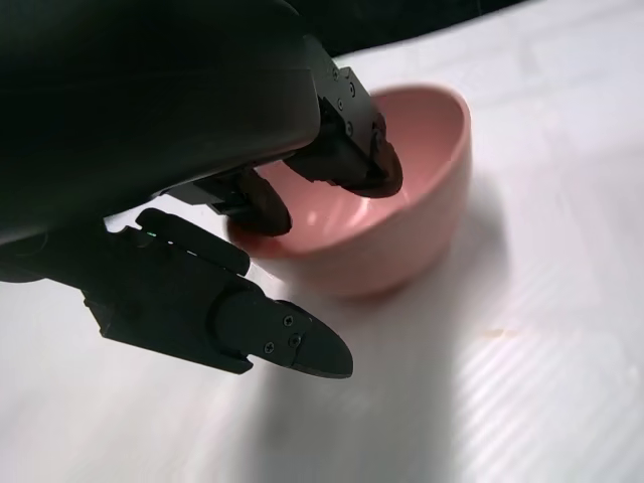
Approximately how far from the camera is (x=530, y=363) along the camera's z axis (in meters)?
0.15

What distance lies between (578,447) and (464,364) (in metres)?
0.04

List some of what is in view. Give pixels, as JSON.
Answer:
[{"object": "bowl", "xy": [401, 202]}]

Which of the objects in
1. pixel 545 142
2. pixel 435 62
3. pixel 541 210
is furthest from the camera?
pixel 435 62

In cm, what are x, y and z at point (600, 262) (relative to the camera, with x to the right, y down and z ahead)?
(11.4, 0.9, 16.5)

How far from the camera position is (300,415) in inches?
6.80

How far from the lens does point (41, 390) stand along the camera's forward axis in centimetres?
25.9

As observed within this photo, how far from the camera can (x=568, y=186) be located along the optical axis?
203mm

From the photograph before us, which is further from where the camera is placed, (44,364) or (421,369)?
(44,364)

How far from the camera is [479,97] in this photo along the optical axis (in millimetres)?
306

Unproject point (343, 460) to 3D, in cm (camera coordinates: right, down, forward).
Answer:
(0.6, 8.4, 15.2)

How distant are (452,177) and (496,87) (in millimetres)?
202

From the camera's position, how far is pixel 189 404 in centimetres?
20.2

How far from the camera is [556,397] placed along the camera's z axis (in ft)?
0.45

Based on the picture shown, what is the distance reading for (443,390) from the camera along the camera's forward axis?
0.15 meters

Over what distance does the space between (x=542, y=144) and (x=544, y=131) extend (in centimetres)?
1.5

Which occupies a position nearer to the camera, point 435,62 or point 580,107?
point 580,107

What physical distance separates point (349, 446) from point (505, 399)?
61mm
